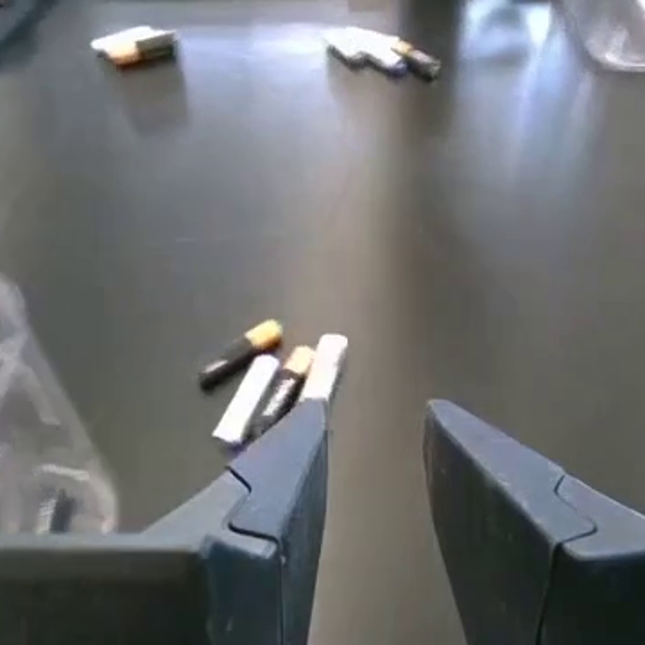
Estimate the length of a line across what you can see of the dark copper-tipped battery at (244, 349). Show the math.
Physical span ~ 4.3 cm
Edge pixels: (200, 378), (280, 326)
Span in pixels = sqrt((280 - 200)**2 + (378 - 326)**2) = 95 px
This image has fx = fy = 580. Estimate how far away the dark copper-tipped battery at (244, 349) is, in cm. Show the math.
Distance = focal length * physical span / span in pixels = 580 * 4.3 / 95 = 26.3 cm
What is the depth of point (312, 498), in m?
0.080
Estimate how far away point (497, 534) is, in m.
0.072
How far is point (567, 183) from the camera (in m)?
0.334
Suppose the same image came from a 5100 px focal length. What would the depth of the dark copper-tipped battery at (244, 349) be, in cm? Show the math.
Distance = focal length * physical span / span in pixels = 5100 * 4.3 / 95 = 230.8 cm
